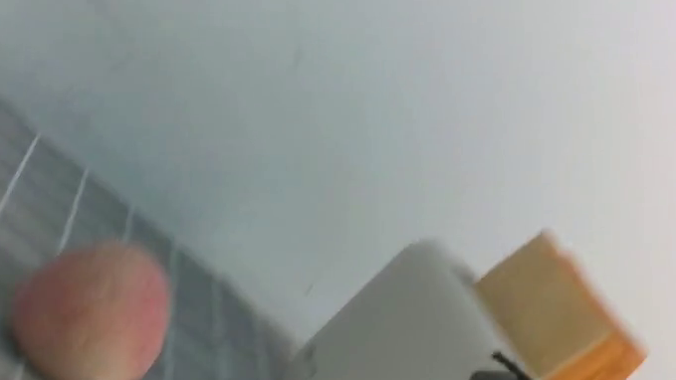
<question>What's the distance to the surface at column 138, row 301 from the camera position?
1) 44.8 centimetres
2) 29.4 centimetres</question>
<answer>1) 44.8 centimetres</answer>
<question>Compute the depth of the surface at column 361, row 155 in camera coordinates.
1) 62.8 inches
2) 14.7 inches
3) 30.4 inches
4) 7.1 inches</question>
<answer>3) 30.4 inches</answer>
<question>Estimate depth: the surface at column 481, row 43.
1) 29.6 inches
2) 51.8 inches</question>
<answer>1) 29.6 inches</answer>
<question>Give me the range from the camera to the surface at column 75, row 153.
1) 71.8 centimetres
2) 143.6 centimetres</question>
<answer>1) 71.8 centimetres</answer>
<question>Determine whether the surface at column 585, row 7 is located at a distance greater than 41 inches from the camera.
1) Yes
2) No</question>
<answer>2) No</answer>
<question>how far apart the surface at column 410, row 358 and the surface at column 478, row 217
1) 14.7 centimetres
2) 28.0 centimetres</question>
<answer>2) 28.0 centimetres</answer>
